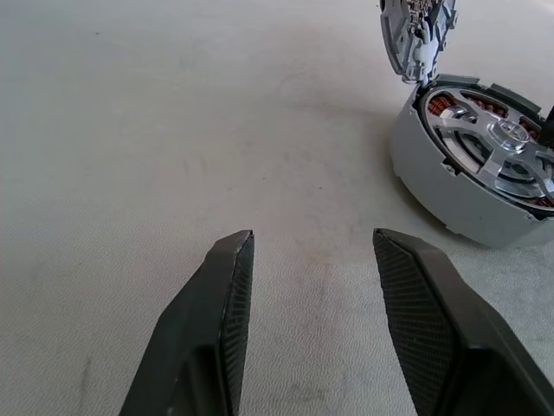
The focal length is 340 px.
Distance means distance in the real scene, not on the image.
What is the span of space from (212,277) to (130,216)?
0.207 feet

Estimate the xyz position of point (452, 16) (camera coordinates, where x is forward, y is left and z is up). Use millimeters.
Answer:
(163, -87, 95)

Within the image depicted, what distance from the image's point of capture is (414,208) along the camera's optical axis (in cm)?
15.2

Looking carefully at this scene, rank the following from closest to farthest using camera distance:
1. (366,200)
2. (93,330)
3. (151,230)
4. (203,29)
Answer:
1. (93,330)
2. (151,230)
3. (366,200)
4. (203,29)

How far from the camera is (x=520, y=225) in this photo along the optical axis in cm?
12.6

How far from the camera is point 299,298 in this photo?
0.114 meters

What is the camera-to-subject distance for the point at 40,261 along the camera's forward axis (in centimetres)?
10.8

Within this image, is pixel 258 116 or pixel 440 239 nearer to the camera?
pixel 440 239

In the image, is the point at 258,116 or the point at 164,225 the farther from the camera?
the point at 258,116

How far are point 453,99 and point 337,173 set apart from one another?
68 millimetres

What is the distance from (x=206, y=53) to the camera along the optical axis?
20.3 cm

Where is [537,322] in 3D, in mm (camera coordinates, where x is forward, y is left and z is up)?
(124, -98, -41)

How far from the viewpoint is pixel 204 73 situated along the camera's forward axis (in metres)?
0.190

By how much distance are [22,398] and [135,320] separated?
3.1cm

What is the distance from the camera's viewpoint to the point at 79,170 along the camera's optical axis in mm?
133

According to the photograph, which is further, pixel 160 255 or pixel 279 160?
pixel 279 160

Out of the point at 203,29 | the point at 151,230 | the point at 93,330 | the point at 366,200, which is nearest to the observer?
the point at 93,330

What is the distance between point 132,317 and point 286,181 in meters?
0.081

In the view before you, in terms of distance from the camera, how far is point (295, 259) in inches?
4.89

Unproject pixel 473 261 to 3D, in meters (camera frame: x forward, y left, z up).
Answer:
(0.138, -0.082, -0.020)

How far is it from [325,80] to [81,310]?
0.178 meters

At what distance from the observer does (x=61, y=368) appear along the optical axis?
0.091 meters

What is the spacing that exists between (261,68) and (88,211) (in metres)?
0.132
